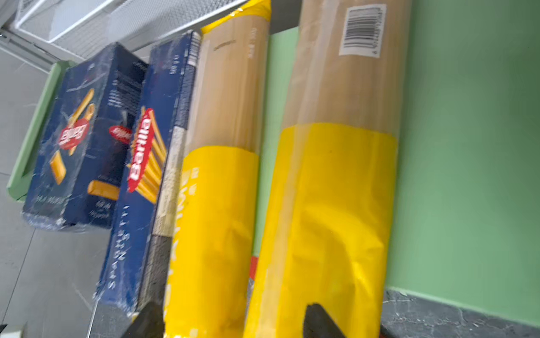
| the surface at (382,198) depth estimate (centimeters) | 18 |
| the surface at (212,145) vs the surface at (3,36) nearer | surface at (212,145) |
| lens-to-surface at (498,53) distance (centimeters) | 19 |
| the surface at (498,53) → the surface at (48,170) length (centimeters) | 45 |
